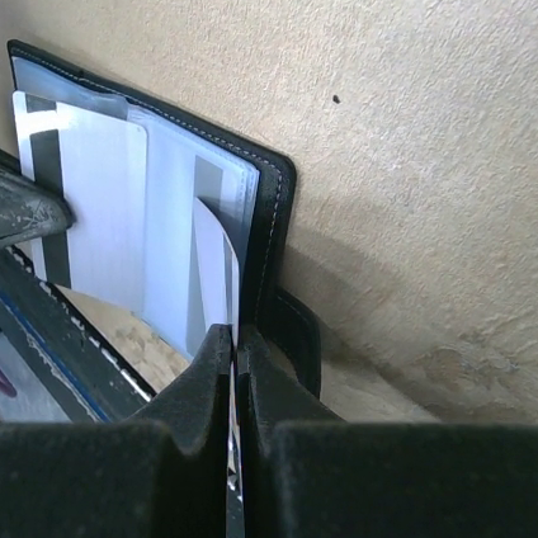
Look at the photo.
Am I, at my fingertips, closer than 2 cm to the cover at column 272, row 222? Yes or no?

No

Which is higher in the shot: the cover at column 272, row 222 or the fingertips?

The cover at column 272, row 222

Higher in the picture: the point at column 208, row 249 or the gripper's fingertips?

The point at column 208, row 249

